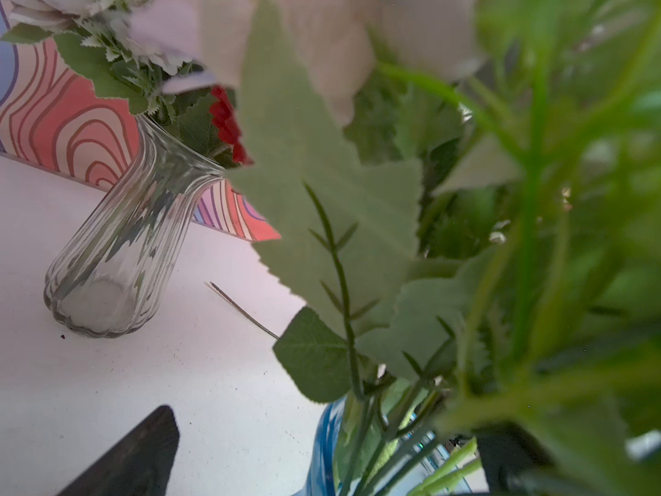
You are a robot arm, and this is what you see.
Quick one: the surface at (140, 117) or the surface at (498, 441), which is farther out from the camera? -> The more distant is the surface at (140, 117).
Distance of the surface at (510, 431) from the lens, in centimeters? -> The depth is 8.1 cm.
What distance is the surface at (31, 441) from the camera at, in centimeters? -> Around 22.2 cm.
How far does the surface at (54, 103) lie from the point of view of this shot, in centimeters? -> Close to 41.7 cm.
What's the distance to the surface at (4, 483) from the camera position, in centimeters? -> It's about 20.0 cm away.
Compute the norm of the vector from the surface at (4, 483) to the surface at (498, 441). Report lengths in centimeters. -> Straight line: 30.0 cm.
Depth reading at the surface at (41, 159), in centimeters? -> The surface at (41, 159) sits about 44.5 cm away.
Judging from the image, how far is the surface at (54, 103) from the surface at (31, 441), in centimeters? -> It comes to 40.5 cm.
